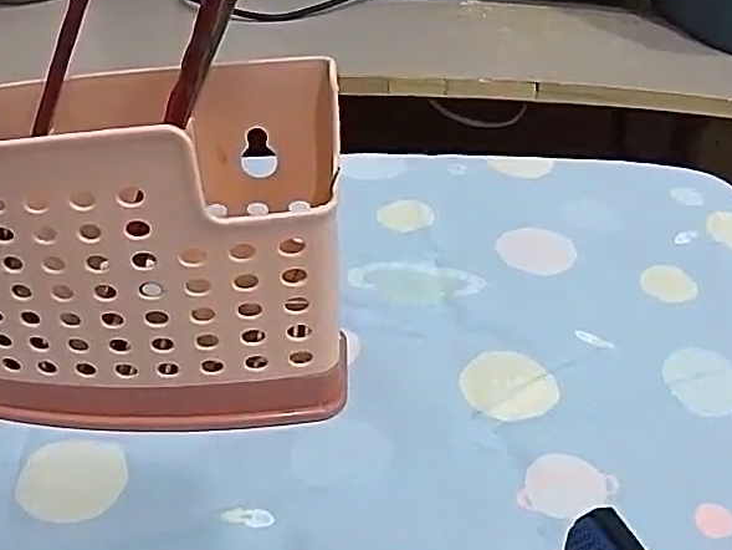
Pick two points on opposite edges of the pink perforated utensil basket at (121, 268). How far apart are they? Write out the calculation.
Real span ≈ 15.9 cm
Edges: (104, 73), (129, 428)
Span in the image = √((129 - 104)² + (428 - 73)²) = 356 px
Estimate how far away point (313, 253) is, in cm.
29.5
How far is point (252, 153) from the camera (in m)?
0.332
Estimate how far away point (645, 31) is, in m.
0.639
